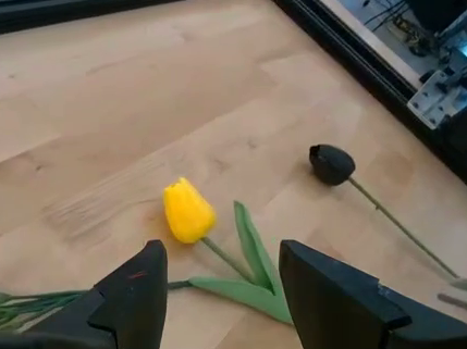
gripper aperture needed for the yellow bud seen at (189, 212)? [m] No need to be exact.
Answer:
Around 0.03 meters, I'd say.
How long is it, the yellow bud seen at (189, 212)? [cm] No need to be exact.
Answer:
Around 4 centimeters, longest side.
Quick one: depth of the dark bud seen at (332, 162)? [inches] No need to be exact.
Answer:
Around 13 inches.
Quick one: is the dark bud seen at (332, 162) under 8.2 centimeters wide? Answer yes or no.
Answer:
yes
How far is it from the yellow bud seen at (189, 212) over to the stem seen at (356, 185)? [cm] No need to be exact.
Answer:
Around 23 centimeters, point to point.
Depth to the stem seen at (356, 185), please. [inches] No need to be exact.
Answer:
About 15 inches.
